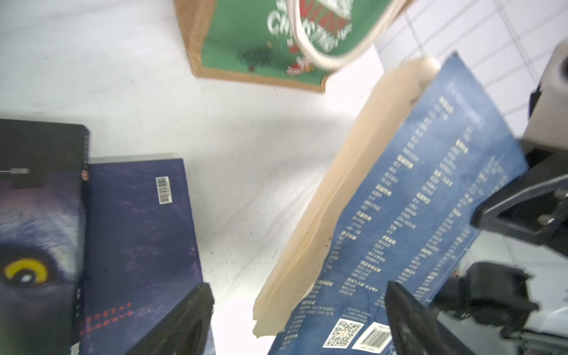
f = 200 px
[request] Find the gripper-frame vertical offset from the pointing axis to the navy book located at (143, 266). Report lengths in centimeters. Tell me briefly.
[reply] The gripper should go 5.2 centimetres down.
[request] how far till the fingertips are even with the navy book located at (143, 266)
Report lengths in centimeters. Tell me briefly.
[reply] Around 5.8 centimetres forward.
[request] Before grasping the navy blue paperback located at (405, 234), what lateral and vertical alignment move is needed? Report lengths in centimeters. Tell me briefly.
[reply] I'd say 6.4 centimetres to the right and 0.8 centimetres up.
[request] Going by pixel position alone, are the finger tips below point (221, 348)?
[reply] No.
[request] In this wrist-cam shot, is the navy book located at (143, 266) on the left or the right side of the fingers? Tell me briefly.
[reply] Left, as far as I can tell.
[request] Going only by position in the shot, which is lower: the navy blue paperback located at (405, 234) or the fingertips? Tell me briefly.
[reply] In the shot, the fingertips appear lower than the navy blue paperback located at (405, 234).
